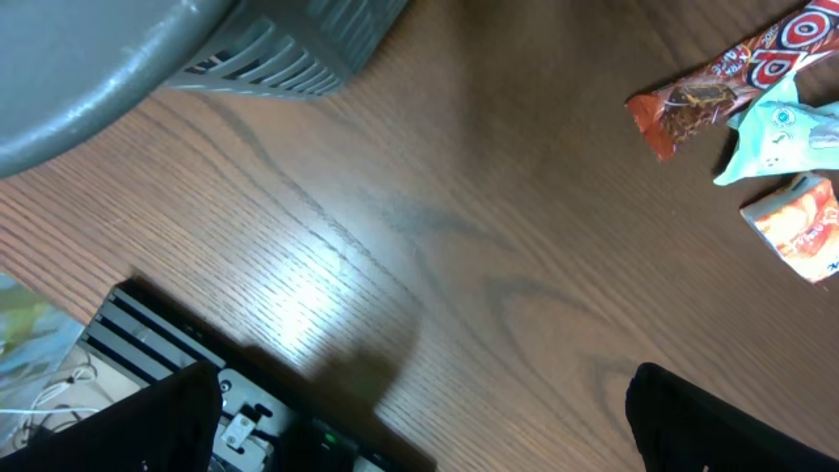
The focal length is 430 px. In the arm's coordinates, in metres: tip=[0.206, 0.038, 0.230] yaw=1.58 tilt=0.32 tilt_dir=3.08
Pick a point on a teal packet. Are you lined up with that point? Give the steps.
Teal packet: pixel (788, 144)
Where the gripper would land: (413, 237)
Offset right in the image ≈ 0.252 m
Offset up in the image ≈ 0.072 m
Image right, in the arm's axes = (cos(yaw), sin(yaw)) = (cos(1.58), sin(1.58)) = (-0.009, 1.000)
Image up, in the arm's axes = (-sin(yaw), cos(yaw)) = (-1.000, -0.009)
Move = offset right × image right + offset up × image up = 0.252 × (-0.009, 1.000) + 0.072 × (-1.000, -0.009) = (-0.074, 0.251) m
New position = tip + move = (0.206, 0.038) + (-0.074, 0.251) = (0.132, 0.289) m
Length of the move = √((-0.074)² + 0.251²) = 0.262 m
Lined up (within 0.02 m)? 0.262 ≥ 0.02, so no
